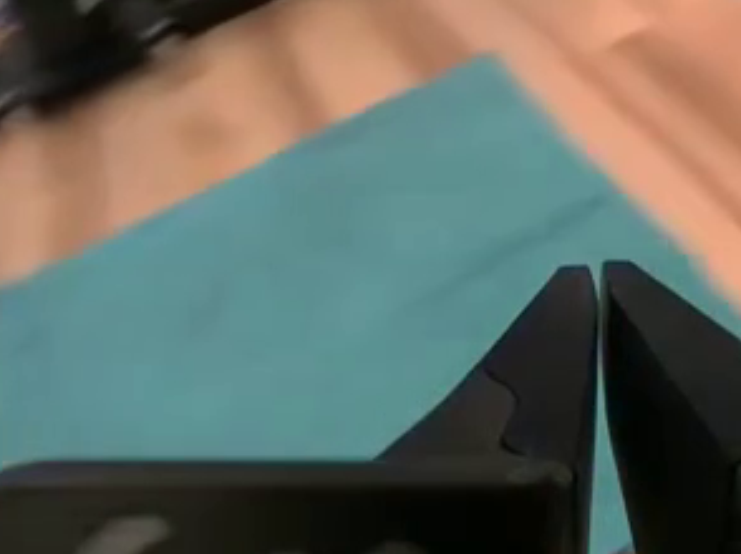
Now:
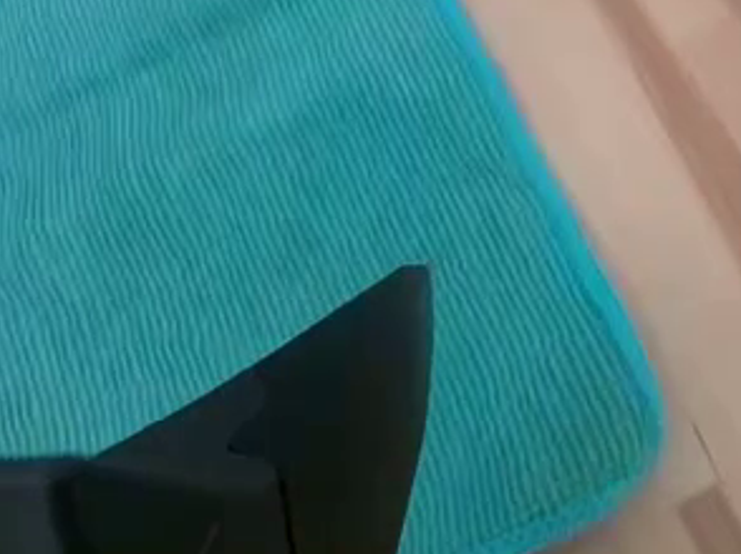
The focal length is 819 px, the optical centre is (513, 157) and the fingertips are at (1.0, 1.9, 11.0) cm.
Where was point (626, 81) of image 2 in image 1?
out of view
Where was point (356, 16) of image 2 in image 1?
[602, 231]
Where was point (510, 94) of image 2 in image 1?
[695, 260]
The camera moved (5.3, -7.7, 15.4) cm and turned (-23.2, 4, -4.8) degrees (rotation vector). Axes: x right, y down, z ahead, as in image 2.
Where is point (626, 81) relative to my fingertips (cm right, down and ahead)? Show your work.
Same point in image 1: out of view, so can't triangulate
Depth ≈ 18.2 cm
Right of the camera = (x − centre x) × depth ÷ focal length = (626 − 513) × 18.2 ÷ 819 = 2.5 cm
Down from the camera = (y − centre y) × depth ÷ focal length = (81 − 157) × 18.2 ÷ 819 = -1.7 cm
From the fingertips = (right, down, depth) − fingertips = (2.5, -1.7, 18.2) − (1.0, 1.9, 11.0) = (1.5, -3.6, 7.2) cm
Would closing now pinch that exact spot? no
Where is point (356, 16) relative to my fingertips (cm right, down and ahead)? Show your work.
Same point in image 1: (602, 231)
Lens distortion: small
Corrected for the turn = (602, 231) rotated by (23.2, -4, 4.8) degrees = (554, -104)
Disparity in x = 554 − 356 = 198 px
Pixels from centre = 554 − 513 = 41 px
Depth = (focal length × move right − pixels from centre × move ahead) ÷ disparity = (819 × 5.3 − 41 × 15.4) ÷ 198 = (4340.7 − 631.4) ÷ 198 = 3709.3 ÷ 198 = 18.7 cm
Right of the camera = (x − centre x) × depth ÷ focal length = (356 − 513) × 18.7 ÷ 819 = -3.6 cm
Down from the camera = (y − centre y) × depth ÷ focal length = (16 − 157) × 18.7 ÷ 819 = -3.2 cm
From the fingertips = (right, down, depth) − fingertips = (-3.6, -3.2, 18.7) − (1.0, 1.9, 11.0) = (-4.6, -5.1, 7.7) cm
Would closing now pinch that exact spot? no
